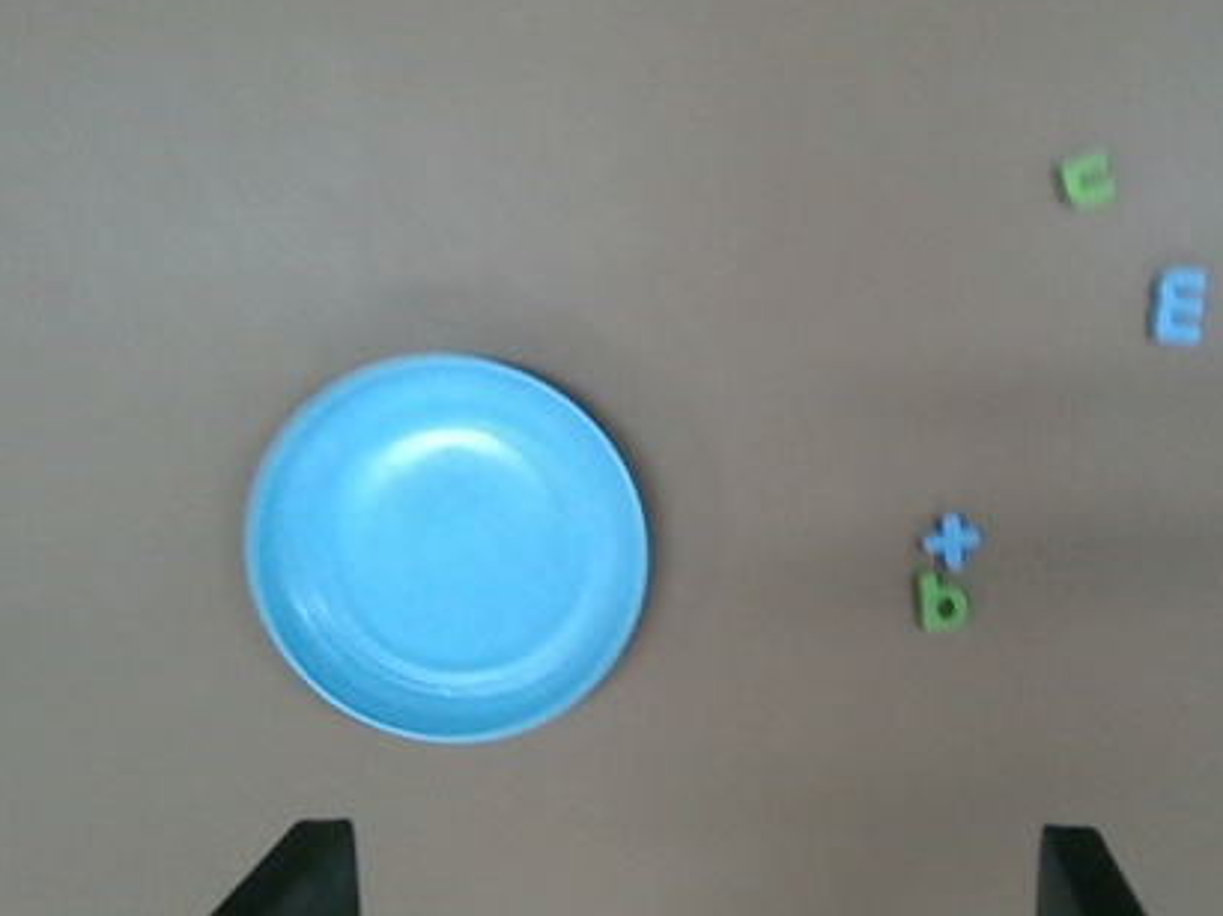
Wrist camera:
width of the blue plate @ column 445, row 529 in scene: 7.9 in
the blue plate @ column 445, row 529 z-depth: 23.7 in
